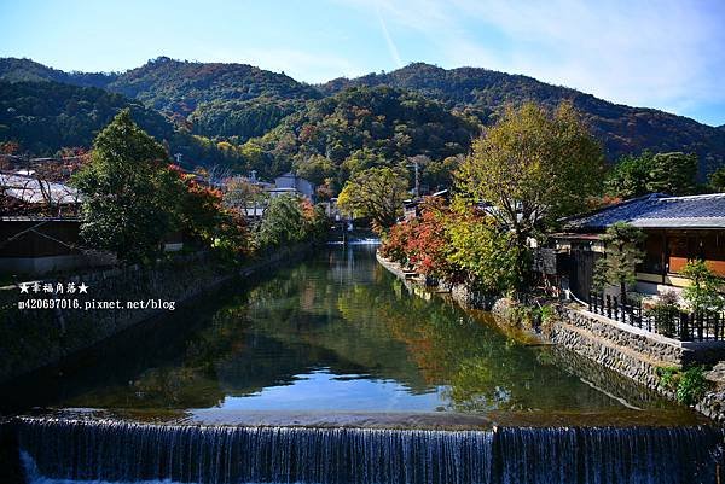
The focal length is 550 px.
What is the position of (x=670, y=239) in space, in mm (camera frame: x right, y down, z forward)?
(10431, -82, 18562)

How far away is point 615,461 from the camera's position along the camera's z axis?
1053 centimetres

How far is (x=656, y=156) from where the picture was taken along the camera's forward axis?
3900 centimetres

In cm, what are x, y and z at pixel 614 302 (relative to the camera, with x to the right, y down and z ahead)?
(773, 185, 1680)

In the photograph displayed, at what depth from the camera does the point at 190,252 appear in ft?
104

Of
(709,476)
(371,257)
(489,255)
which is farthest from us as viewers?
(371,257)

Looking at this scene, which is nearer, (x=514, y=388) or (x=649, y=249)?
(x=514, y=388)

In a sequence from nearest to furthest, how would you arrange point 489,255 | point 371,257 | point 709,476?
point 709,476, point 489,255, point 371,257

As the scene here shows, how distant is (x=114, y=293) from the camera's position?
21.4 m

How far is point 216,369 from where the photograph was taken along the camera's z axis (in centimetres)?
1666

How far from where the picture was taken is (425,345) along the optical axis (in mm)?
19688

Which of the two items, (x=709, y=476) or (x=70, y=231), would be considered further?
(x=70, y=231)

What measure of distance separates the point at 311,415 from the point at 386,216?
168 feet

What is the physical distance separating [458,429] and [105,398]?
887 cm

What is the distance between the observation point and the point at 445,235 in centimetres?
2866

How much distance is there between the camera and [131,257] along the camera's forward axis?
22562mm

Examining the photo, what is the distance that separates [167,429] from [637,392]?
36.6 ft

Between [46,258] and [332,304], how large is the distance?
1327 centimetres

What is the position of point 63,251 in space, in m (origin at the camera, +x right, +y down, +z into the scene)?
(-12.23, 0.40, 22.38)

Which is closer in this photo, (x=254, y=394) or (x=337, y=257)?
(x=254, y=394)

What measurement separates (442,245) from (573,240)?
7.80m

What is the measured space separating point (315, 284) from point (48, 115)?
151 ft

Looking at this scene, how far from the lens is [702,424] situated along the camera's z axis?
36.1ft
